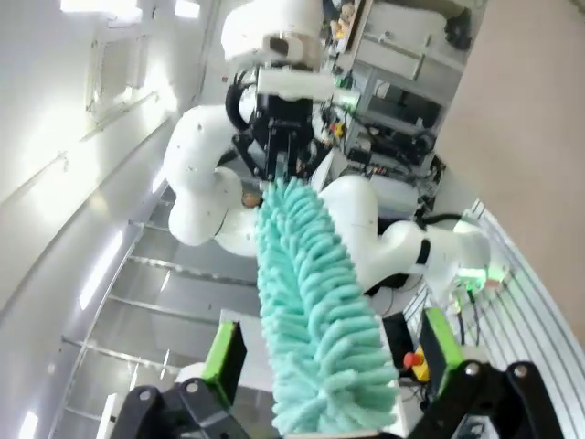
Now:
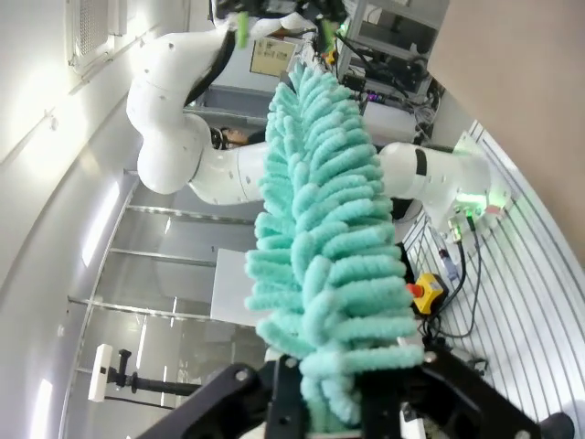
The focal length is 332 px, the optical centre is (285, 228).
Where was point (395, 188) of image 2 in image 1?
[398, 265]
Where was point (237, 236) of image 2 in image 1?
[234, 296]
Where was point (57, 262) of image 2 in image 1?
[54, 301]
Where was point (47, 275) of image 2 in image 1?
[43, 313]
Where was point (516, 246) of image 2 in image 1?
[513, 317]
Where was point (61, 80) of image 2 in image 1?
[77, 124]
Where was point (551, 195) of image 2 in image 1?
[547, 269]
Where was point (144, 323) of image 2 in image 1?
[135, 372]
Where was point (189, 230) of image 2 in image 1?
[188, 286]
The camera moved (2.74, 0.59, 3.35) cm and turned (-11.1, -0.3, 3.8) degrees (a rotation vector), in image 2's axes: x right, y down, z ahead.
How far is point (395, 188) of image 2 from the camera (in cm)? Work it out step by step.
In image 1: (398, 265)
Lens distortion: small
With the camera's turn undone = (398, 265) rotated by (11.1, 0.3, -3.8) degrees = (400, 193)
Parallax in x = 400 - 395 = 5 px, too small to triangulate
Estimated depth ~ 52.8 cm
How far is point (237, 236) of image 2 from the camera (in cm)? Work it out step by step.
In image 1: (234, 296)
Lens distortion: small
With the camera's turn undone = (234, 296) rotated by (11.1, 0.3, -3.8) degrees = (239, 234)
Parallax in x = 239 - 237 = 2 px, too small to triangulate
Estimated depth ~ 349.1 cm
